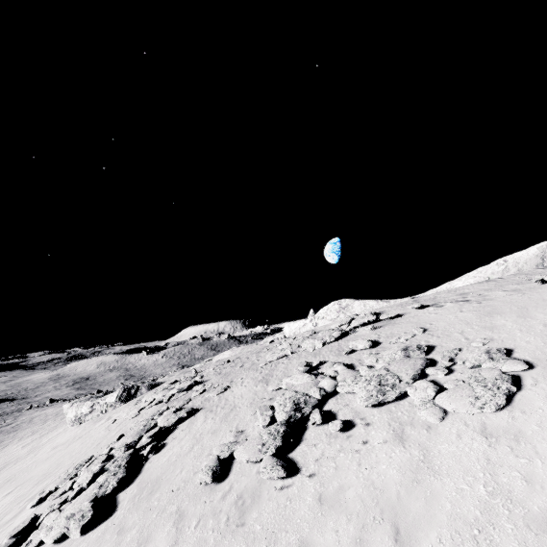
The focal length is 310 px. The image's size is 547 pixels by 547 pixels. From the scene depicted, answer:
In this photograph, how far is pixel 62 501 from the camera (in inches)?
471

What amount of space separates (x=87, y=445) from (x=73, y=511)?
11.6m

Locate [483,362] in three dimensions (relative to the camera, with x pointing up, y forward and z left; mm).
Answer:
(-2845, 9722, -6532)

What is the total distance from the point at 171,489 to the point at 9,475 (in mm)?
21613

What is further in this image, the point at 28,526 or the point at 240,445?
the point at 28,526

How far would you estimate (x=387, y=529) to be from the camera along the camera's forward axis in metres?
6.24

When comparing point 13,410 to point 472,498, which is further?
point 13,410

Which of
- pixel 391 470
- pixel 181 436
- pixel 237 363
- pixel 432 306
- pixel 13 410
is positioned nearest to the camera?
pixel 391 470

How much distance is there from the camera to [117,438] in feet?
55.0

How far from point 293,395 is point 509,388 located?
267 inches

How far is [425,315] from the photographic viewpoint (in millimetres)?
15614

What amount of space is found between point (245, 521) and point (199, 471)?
320cm

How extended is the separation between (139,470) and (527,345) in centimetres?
1464

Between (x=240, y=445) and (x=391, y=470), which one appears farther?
(x=240, y=445)

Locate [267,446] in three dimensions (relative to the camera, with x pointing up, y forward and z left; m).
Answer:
(-5.61, 9.72, 0.20)

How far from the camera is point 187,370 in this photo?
115ft

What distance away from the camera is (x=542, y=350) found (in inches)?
370

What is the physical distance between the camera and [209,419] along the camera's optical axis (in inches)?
550

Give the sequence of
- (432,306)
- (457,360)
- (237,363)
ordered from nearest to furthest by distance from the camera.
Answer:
1. (457,360)
2. (432,306)
3. (237,363)

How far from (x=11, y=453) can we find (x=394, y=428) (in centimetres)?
3867

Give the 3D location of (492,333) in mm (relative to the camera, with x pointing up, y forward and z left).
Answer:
(-2227, 11353, -7948)

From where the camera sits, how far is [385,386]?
1013cm

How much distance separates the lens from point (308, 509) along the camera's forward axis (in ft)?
24.2
